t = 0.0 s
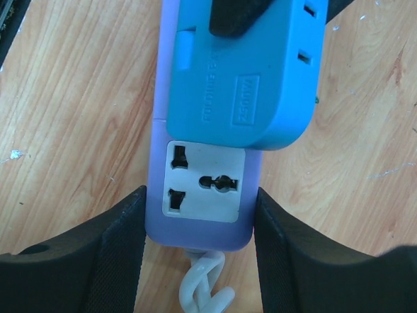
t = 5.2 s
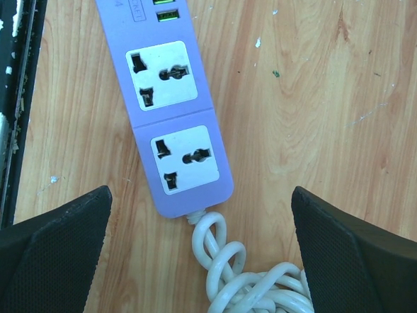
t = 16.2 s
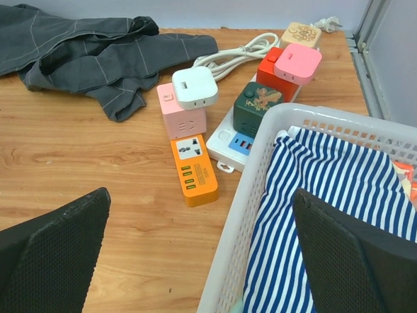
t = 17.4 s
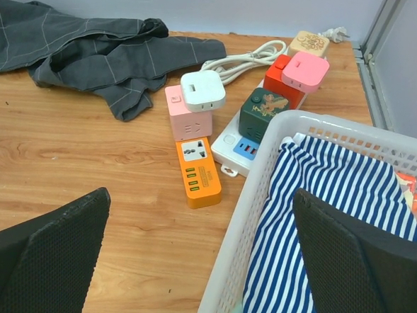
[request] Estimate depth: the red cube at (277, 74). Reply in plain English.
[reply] Judging by eye, the red cube at (277, 74) is 46.1 cm from the camera.
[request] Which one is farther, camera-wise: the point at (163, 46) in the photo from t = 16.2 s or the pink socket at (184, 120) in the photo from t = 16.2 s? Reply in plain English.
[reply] Looking at the point at (163, 46) in the photo from t = 16.2 s and the pink socket at (184, 120) in the photo from t = 16.2 s, the one further back is the point at (163, 46) in the photo from t = 16.2 s.
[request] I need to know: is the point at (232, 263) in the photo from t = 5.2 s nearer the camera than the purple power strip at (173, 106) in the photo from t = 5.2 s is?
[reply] no
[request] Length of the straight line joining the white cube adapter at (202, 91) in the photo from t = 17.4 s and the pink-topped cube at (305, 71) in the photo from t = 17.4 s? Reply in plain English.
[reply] Straight-line distance, the white cube adapter at (202, 91) in the photo from t = 17.4 s to the pink-topped cube at (305, 71) in the photo from t = 17.4 s: 15.5 cm.
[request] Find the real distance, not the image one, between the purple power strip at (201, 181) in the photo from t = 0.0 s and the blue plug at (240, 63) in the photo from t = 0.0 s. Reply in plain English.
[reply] As the crow flies, the purple power strip at (201, 181) in the photo from t = 0.0 s to the blue plug at (240, 63) in the photo from t = 0.0 s is 6.5 cm.
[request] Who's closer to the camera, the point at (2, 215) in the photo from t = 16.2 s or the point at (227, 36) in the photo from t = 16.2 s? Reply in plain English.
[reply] Weighing the point at (2, 215) in the photo from t = 16.2 s against the point at (227, 36) in the photo from t = 16.2 s for camera distance, the nearer is the point at (2, 215) in the photo from t = 16.2 s.
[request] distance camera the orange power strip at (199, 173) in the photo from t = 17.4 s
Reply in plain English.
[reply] The orange power strip at (199, 173) in the photo from t = 17.4 s has a depth from the camera of 43.2 cm.
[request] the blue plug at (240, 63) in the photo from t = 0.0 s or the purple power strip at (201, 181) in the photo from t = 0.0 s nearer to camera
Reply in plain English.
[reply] Out of the blue plug at (240, 63) in the photo from t = 0.0 s and the purple power strip at (201, 181) in the photo from t = 0.0 s, closest to the camera is the blue plug.
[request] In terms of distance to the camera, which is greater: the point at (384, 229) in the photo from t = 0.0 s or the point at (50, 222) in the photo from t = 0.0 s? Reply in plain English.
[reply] Of the point at (384, 229) in the photo from t = 0.0 s and the point at (50, 222) in the photo from t = 0.0 s, the one farther from the camera is the point at (384, 229) in the photo from t = 0.0 s.
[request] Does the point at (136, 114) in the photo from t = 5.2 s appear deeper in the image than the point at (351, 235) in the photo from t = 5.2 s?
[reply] yes
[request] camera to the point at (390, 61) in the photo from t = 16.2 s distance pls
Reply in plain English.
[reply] The estimated depth of the point at (390, 61) in the photo from t = 16.2 s from the camera is 56.5 cm.
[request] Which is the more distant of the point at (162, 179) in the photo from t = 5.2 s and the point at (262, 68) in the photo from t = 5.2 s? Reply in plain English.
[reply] Between the point at (162, 179) in the photo from t = 5.2 s and the point at (262, 68) in the photo from t = 5.2 s, the more distant from the lens is the point at (262, 68) in the photo from t = 5.2 s.
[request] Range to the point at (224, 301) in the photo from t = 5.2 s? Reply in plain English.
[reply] Along the camera's viewing axis, the point at (224, 301) in the photo from t = 5.2 s is 17.8 cm out.
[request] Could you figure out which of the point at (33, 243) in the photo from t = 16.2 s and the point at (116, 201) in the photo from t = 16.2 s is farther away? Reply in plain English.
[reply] Given the point at (33, 243) in the photo from t = 16.2 s and the point at (116, 201) in the photo from t = 16.2 s, the farther one from the lens is the point at (116, 201) in the photo from t = 16.2 s.
